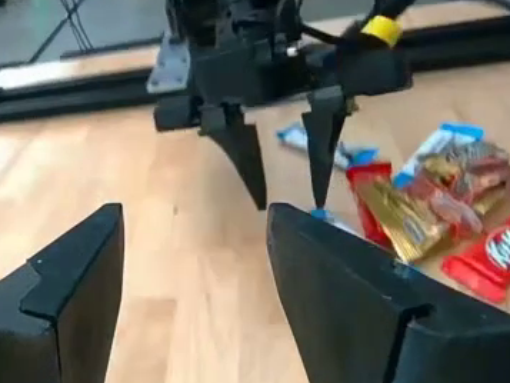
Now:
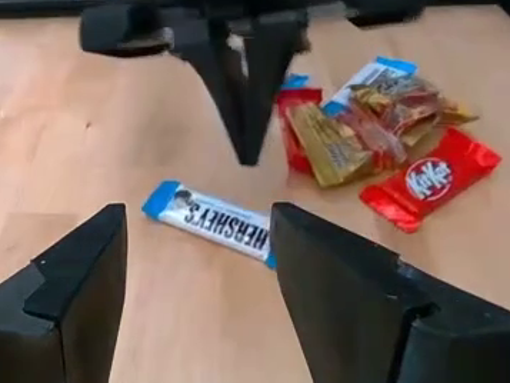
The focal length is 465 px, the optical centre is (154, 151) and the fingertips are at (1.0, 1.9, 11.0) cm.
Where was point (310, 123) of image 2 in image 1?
[382, 197]
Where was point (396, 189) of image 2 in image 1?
[477, 259]
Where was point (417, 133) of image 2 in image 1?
[489, 201]
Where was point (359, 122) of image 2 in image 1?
[429, 193]
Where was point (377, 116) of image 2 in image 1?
[447, 186]
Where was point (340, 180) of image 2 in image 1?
[420, 253]
